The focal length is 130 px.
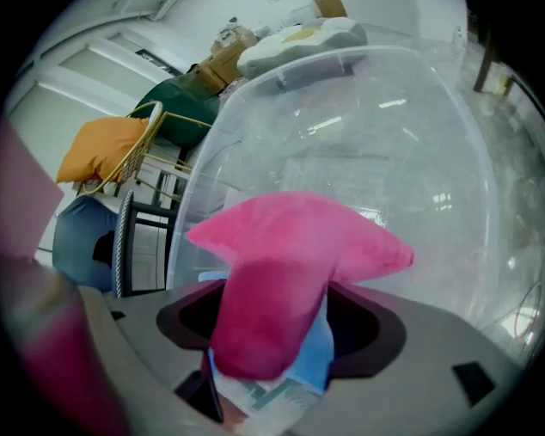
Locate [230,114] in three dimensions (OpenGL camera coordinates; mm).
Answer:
(-104, 256, -265)

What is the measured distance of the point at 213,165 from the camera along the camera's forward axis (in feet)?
0.915

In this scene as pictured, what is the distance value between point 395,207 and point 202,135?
1.551 m

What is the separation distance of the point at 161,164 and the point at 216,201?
0.850m

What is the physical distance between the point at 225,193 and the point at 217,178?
44mm

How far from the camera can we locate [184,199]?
0.246 meters

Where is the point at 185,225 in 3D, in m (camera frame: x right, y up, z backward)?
(-0.190, -0.016, -0.252)

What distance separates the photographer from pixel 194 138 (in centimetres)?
109.3

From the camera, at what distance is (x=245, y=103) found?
27.5 centimetres

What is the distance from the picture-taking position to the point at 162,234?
0.649 metres

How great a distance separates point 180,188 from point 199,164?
1027mm

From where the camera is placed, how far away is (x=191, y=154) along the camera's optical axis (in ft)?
3.968

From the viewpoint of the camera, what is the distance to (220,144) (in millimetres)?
276

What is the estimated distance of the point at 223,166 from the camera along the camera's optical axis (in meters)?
0.309

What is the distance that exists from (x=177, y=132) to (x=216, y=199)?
1.228 m

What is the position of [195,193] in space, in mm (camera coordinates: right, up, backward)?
(-169, 55, -259)

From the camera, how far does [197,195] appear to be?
264mm
